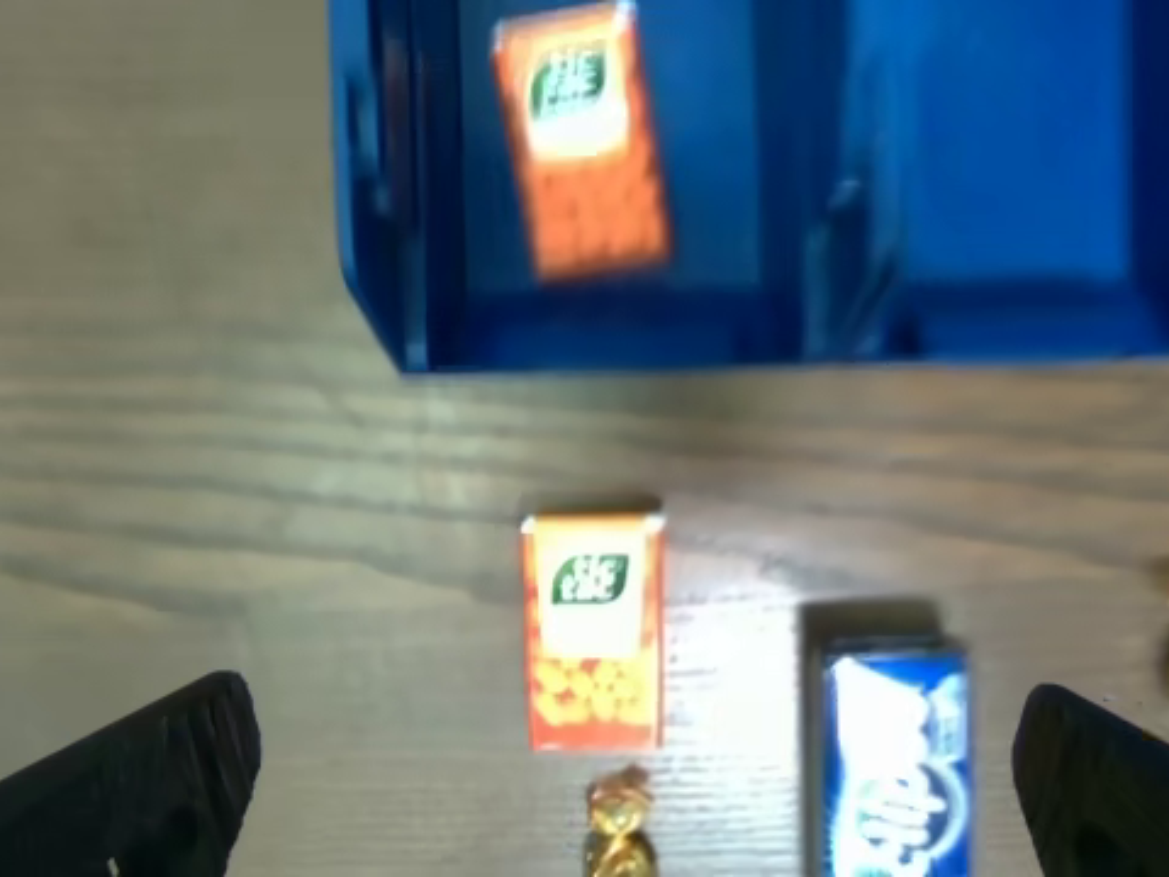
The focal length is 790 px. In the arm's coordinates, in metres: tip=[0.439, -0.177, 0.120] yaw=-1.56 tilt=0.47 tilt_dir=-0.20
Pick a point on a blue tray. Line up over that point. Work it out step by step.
Blue tray: at (1011, 181)
Spot straight below the gripper: (603, 575)
Offset right in the picture ~ 0.110 m
Offset up in the picture ~ 0.107 m
Picture right, in the arm's axes = (cos(yaw), sin(yaw)) = (cos(-1.56), sin(-1.56)) = (0.011, -1.000)
Picture up, in the arm's axes = (-sin(yaw), cos(yaw)) = (1.000, 0.011)
Move = offset right * picture right + offset up * picture up = 0.110 * (0.011, -1.000) + 0.107 * (1.000, 0.011) = (0.108, -0.109) m
Goal = tip + move = (0.439, -0.177) + (0.108, -0.109) = (0.547, -0.286) m
Length of the move = sqrt(0.108**2 + (-0.109)**2) = 0.153 m
Lined up before moving (within 0.02 m)? 0.153 >= 0.02, so no
